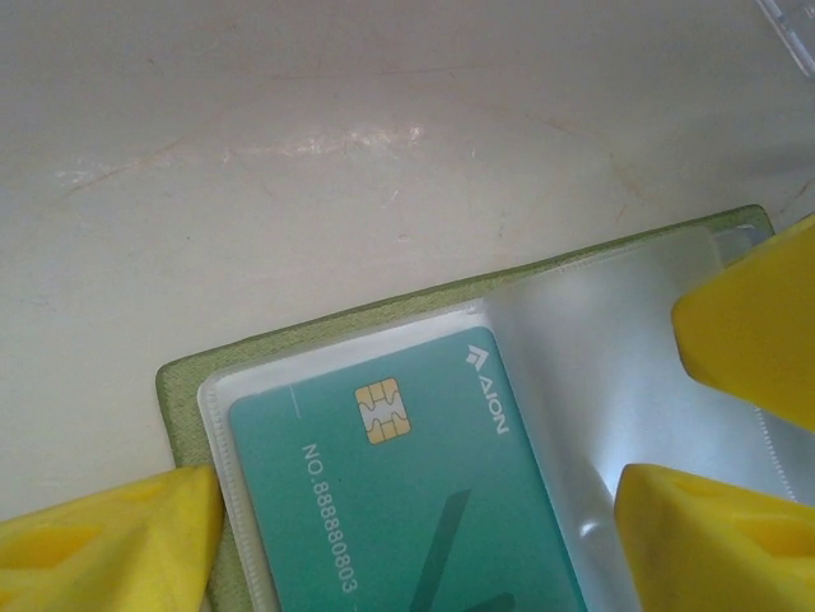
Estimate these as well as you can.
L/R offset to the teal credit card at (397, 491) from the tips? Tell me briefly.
3 mm left, approximately.

